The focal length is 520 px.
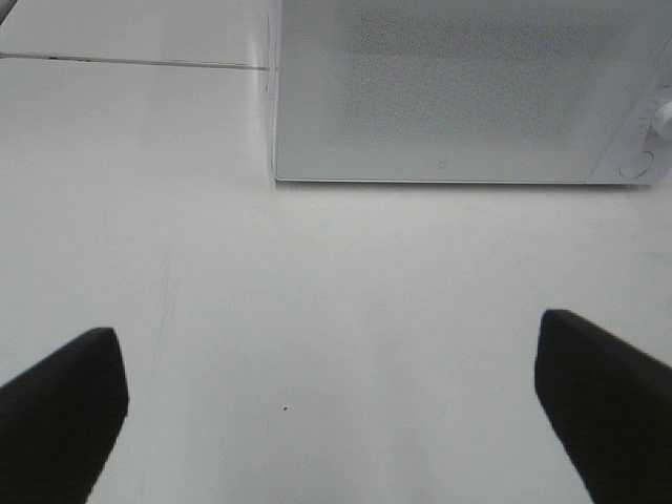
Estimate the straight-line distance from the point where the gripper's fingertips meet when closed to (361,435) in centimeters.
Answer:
27.1

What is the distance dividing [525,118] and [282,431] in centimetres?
35.7

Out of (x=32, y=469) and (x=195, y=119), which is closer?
(x=32, y=469)

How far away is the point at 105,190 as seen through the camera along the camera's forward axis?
0.521 meters

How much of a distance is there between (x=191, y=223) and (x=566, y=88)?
0.371m

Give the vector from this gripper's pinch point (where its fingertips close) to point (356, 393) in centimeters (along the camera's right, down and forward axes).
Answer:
(1.7, 9.1, 26.6)

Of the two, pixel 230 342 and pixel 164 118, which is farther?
pixel 164 118

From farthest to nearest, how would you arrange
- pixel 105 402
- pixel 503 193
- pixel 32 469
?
pixel 503 193 > pixel 105 402 > pixel 32 469

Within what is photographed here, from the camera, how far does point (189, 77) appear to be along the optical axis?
26.30 inches

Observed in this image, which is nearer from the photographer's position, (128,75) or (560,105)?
(560,105)

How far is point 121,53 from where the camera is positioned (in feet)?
2.298

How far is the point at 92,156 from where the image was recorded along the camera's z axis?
0.554m

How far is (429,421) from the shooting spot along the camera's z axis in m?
0.375

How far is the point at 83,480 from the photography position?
0.335ft

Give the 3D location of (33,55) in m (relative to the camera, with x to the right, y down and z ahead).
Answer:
(-0.394, -0.228, 0.685)

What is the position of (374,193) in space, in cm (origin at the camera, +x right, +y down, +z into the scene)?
(4.2, -3.7, 53.6)

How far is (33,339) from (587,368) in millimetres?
419

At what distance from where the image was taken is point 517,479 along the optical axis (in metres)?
0.351

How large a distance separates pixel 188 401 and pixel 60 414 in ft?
0.991

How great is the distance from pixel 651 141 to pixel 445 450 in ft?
1.260

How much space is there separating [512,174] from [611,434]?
1.592ft

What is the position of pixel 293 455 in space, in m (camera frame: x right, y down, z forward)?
(-0.028, 0.154, 0.355)

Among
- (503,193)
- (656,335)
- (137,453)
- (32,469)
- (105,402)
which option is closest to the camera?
(32,469)

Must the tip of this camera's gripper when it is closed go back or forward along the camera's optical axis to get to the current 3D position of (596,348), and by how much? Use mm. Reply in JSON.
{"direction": "back", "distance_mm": 22}

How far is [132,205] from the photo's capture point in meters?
0.508

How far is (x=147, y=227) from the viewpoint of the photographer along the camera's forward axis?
1.606ft

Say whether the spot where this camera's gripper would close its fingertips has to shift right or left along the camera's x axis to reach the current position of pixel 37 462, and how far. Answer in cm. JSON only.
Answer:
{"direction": "left", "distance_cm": 5.0}
